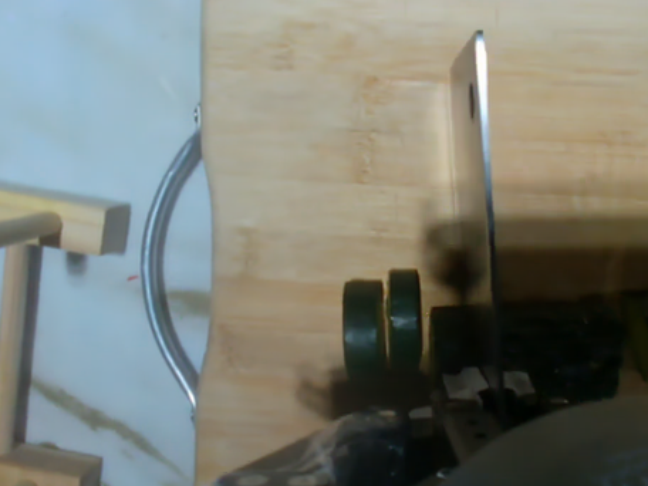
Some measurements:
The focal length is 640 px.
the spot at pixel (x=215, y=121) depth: 25 cm.
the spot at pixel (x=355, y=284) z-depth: 24 cm.
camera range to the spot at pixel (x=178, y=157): 27 cm.
